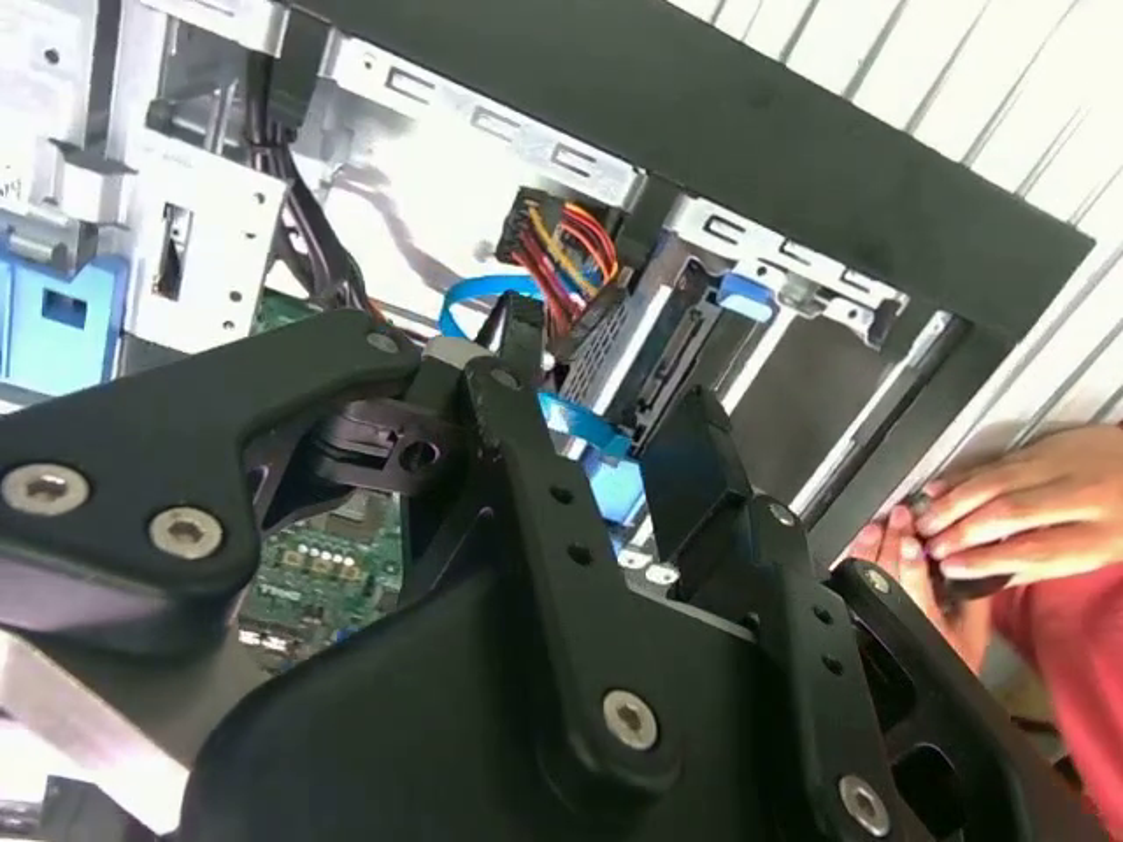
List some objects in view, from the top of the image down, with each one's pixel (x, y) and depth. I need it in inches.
1. black cable bundle: [330, 276], 9.7 in
2. blue plastic latch: [739, 293], 8.4 in
3. blue plastic latch: [62, 332], 7.6 in
4. blue plastic latch: [618, 490], 9.9 in
5. green circuit board: [321, 579], 17.9 in

